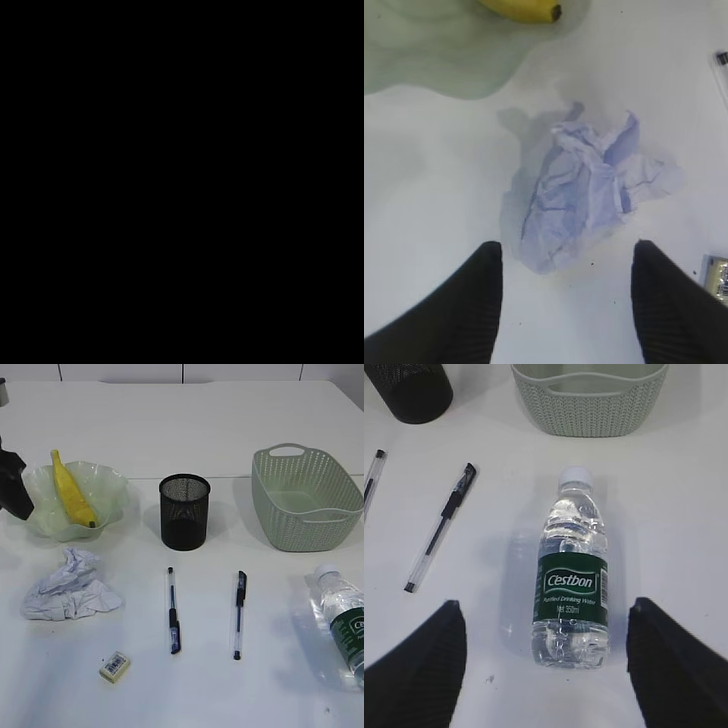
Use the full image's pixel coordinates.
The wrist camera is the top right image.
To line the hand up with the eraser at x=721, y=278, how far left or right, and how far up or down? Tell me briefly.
122 millimeters right and 113 millimeters down to line up with the eraser at x=721, y=278.
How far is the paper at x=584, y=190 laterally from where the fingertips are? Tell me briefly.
11 millimeters right, more or less.
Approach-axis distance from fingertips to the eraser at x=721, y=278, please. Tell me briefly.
145 millimeters from the fingertips.
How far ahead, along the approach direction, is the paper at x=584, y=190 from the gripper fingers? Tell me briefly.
Close to 109 millimeters.
